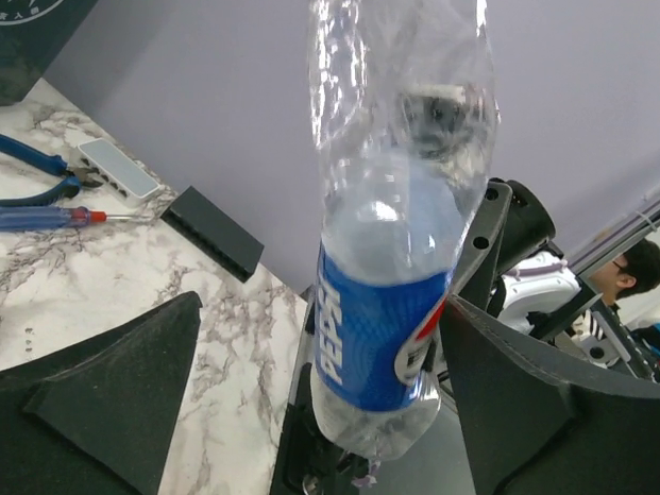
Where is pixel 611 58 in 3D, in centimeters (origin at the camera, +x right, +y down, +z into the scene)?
(40.4, -27.1, 58.6)

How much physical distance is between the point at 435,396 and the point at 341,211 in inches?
5.08

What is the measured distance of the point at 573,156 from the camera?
65.1 centimetres

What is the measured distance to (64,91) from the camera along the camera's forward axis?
0.663 metres

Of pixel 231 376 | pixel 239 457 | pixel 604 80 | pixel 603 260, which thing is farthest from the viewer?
pixel 603 260

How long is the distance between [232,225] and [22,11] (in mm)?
374

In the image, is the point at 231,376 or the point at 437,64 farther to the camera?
the point at 231,376

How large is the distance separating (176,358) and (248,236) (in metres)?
0.597

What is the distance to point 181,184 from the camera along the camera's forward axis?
71.4 cm

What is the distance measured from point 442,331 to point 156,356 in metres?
0.090

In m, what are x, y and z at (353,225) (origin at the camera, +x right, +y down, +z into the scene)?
(0.005, -0.005, 0.097)

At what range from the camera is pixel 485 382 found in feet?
0.330

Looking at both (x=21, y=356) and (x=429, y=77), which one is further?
(x=21, y=356)

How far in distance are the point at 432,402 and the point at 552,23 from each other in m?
0.606

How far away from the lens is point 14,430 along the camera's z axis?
0.064 meters

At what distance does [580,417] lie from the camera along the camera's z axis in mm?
61

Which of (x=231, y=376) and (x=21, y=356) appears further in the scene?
(x=231, y=376)

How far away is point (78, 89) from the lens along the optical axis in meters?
0.663

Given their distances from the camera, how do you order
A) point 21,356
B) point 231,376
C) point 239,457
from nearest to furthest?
point 21,356
point 239,457
point 231,376

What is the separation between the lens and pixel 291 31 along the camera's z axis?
0.613 meters

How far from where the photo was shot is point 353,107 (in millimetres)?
91

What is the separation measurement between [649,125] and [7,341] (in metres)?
0.844

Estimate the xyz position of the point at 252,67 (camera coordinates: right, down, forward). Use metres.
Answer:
(-0.118, -0.274, 0.636)
